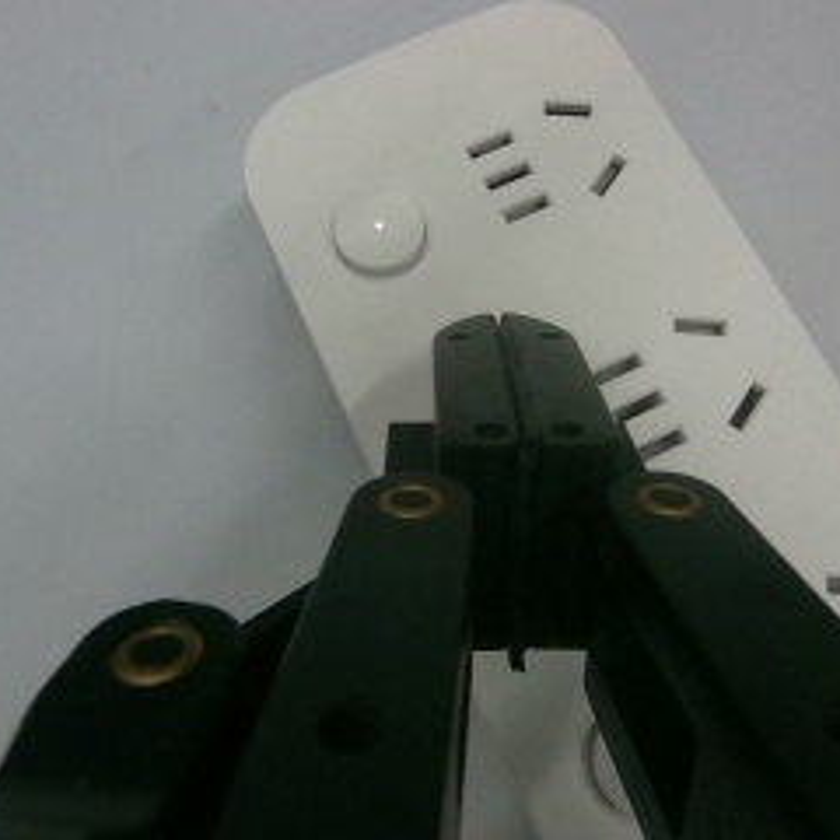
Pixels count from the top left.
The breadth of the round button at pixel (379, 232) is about 14 mm.
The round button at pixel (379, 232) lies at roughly 117 mm from the camera.
